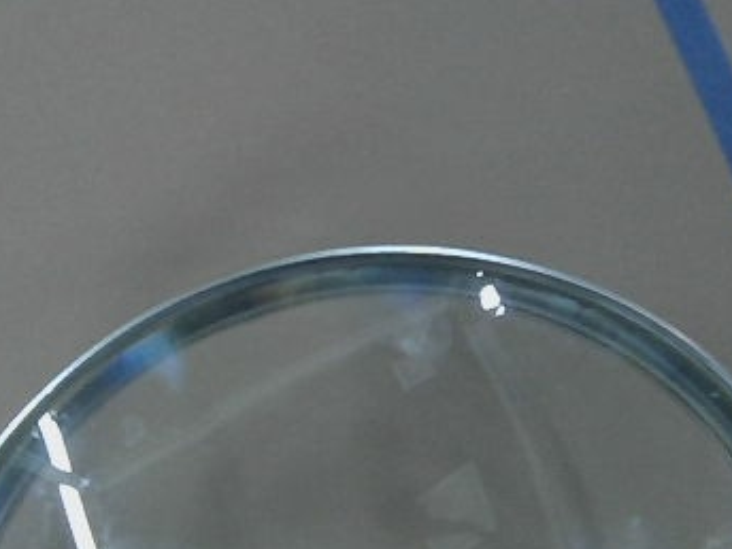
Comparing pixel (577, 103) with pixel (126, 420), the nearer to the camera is pixel (126, 420).
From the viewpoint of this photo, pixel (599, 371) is 20.0 cm away.
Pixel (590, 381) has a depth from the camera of 20.0 cm.
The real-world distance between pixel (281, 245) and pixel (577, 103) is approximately 7.4 cm.
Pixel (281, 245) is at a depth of 21.9 cm.
